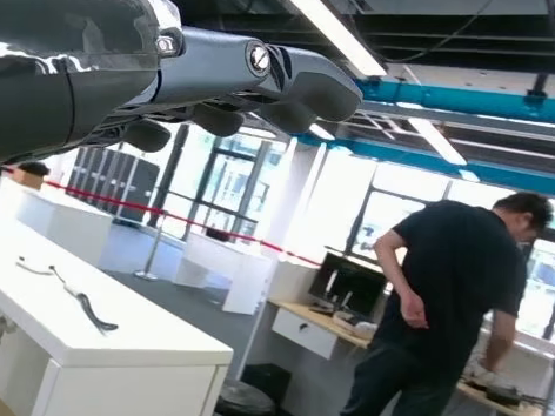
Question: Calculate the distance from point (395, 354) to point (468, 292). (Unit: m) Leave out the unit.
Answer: 0.38

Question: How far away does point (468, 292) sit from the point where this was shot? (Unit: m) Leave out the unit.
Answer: 2.03

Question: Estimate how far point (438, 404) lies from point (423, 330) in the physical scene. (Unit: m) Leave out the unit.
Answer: 0.33

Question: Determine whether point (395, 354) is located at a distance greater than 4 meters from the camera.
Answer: Nope.

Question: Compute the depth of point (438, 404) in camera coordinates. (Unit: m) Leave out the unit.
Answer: 2.11

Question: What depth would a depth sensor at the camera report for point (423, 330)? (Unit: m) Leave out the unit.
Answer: 2.06

